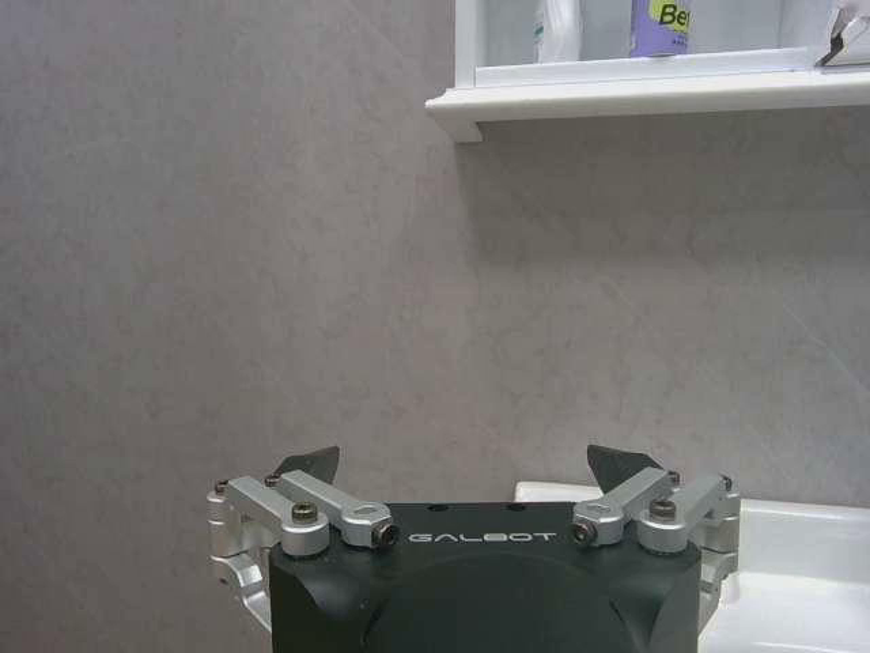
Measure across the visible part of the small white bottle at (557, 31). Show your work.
Actual span ≈ 4.3 cm
Edges: (534, 31), (581, 31)
Span in pixels = 581 − 534 = 47 px
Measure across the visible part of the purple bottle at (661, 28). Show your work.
Actual span ≈ 4.7 cm
Edges: (632, 28), (688, 28)
Span in pixels = 688 − 632 = 56 px
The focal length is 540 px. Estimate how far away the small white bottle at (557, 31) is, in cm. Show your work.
Depth = focal length × actual span ÷ span in pixels = 540 × 4.3 ÷ 47 = 49.4 cm
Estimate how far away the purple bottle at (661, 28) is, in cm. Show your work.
Depth = focal length × actual span ÷ span in pixels = 540 × 4.7 ÷ 56 = 45.3 cm
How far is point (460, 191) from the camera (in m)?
0.562
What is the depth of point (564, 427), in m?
0.575
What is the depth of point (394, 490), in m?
0.625
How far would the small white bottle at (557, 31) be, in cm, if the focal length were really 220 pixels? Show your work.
Depth = focal length × actual span ÷ span in pixels = 220 × 4.3 ÷ 47 = 20.1 cm
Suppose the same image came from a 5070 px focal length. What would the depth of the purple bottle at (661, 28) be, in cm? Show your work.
Depth = focal length × actual span ÷ span in pixels = 5070 × 4.7 ÷ 56 = 425.5 cm
